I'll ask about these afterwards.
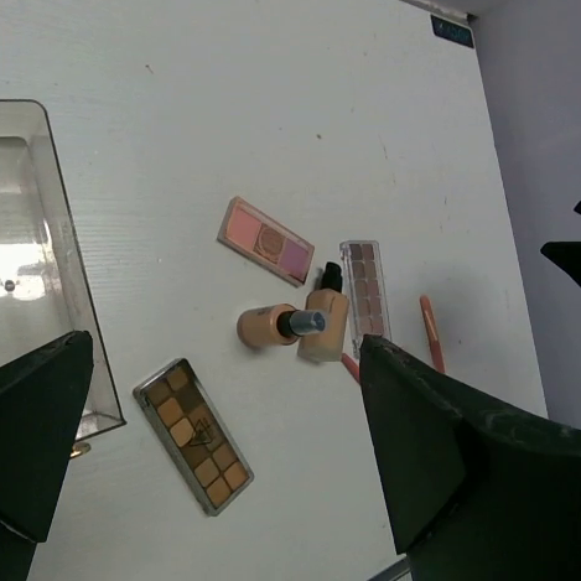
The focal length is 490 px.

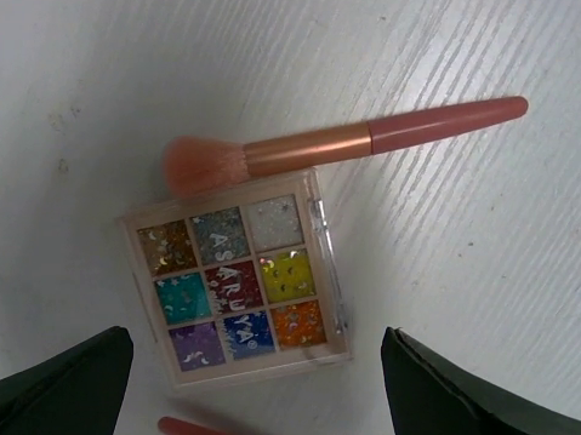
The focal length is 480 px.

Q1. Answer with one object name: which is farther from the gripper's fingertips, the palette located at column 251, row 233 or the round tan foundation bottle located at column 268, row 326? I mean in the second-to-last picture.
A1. palette

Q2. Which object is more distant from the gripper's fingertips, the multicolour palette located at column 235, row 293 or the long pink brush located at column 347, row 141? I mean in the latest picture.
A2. long pink brush

